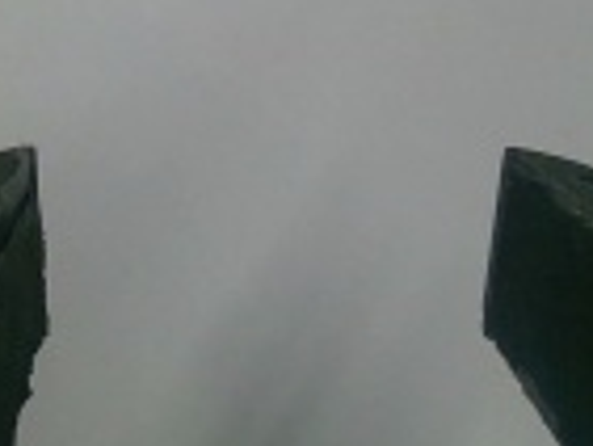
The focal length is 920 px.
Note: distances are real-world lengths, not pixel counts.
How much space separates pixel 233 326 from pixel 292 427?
0.88 inches

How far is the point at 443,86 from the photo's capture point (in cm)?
21.9

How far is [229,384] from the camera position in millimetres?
175

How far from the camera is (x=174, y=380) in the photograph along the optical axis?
0.174 meters

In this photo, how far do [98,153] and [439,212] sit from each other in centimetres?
7.5

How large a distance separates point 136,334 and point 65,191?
0.036 metres

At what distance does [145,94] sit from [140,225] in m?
0.034

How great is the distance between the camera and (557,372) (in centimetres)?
9.4

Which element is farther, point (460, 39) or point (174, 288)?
point (460, 39)

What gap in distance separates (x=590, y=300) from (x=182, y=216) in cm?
11.5

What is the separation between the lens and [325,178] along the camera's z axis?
201 mm

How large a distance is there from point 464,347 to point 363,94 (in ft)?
0.207

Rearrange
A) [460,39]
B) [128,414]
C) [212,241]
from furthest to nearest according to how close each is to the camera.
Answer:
[460,39], [212,241], [128,414]

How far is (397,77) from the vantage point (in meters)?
0.218

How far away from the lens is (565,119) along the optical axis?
0.719 ft

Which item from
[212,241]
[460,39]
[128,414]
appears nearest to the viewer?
[128,414]

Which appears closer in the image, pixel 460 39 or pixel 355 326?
pixel 355 326

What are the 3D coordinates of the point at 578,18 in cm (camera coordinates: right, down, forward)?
(7.0, -5.2, 23.6)

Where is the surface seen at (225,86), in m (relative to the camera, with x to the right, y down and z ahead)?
(-0.017, -0.032, 0.210)

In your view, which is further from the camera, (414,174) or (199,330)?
(414,174)

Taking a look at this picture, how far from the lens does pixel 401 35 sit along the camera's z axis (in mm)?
225

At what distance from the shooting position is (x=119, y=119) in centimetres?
20.1

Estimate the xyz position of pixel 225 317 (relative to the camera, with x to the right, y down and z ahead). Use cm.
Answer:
(-1.5, 1.9, 18.2)
